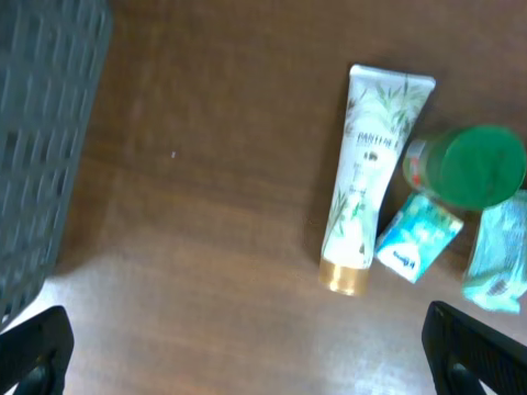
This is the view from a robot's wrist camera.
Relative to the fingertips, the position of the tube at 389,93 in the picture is higher.
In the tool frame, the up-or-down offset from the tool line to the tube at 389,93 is 0.015 m up.
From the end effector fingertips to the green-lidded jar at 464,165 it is 0.254 m.
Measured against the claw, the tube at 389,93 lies right.
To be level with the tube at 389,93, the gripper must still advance 0.266 m.
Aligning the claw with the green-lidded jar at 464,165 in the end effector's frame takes 0.168 m right and 0.026 m down.
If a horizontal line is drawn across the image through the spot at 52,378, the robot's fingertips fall above it.
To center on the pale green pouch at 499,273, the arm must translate right.
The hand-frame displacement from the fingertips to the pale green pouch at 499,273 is 0.235 m right, 0.139 m down and 0.199 m forward.
